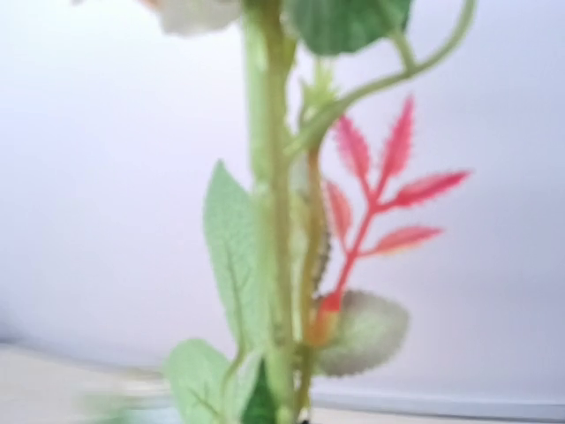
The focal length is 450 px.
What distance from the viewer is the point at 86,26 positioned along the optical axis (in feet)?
1.601

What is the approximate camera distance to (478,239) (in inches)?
18.28

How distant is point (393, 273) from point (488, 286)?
11.2 centimetres

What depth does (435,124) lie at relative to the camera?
0.428 meters

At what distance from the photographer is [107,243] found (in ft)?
2.082

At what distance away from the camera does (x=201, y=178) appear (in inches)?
21.10

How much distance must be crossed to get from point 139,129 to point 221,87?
125 millimetres

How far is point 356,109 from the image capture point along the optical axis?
45.0 cm

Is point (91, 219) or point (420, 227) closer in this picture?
point (420, 227)

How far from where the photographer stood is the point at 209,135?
50.6 centimetres

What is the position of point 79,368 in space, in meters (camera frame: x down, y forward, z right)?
(0.281, 0.746, -0.358)

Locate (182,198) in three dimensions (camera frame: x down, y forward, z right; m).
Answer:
(-0.018, 0.557, -0.120)

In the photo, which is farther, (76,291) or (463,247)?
(76,291)

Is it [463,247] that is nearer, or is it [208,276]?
[463,247]

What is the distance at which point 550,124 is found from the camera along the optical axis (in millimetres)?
393

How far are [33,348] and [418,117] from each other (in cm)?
85.4

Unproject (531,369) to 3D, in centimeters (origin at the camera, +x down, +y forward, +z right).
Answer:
(20.0, 51.1, 32.2)

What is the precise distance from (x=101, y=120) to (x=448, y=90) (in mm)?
408

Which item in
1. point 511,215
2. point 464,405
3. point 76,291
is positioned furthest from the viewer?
point 76,291

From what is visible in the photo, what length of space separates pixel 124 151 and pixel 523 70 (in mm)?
462

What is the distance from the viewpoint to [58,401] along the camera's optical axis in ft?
2.221

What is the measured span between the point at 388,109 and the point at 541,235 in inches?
8.41

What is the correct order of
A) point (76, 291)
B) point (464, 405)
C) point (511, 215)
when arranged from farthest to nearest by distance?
1. point (76, 291)
2. point (464, 405)
3. point (511, 215)
